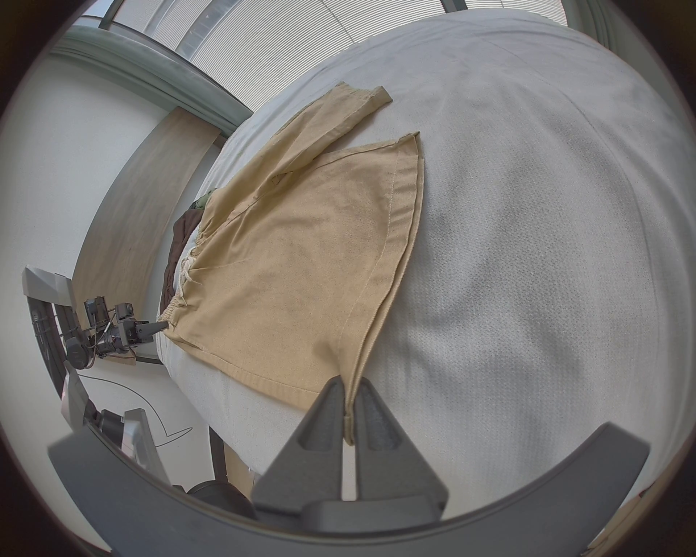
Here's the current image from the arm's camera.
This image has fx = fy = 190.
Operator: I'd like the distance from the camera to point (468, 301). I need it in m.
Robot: 0.101 meters.
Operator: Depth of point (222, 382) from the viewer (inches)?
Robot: 8.7 inches.
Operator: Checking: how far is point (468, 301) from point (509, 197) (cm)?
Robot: 7.7 centimeters.
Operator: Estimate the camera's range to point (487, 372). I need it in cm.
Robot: 8.4 centimeters.
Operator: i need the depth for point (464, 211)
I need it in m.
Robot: 0.114 meters.
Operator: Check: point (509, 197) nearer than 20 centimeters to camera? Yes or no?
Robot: Yes.
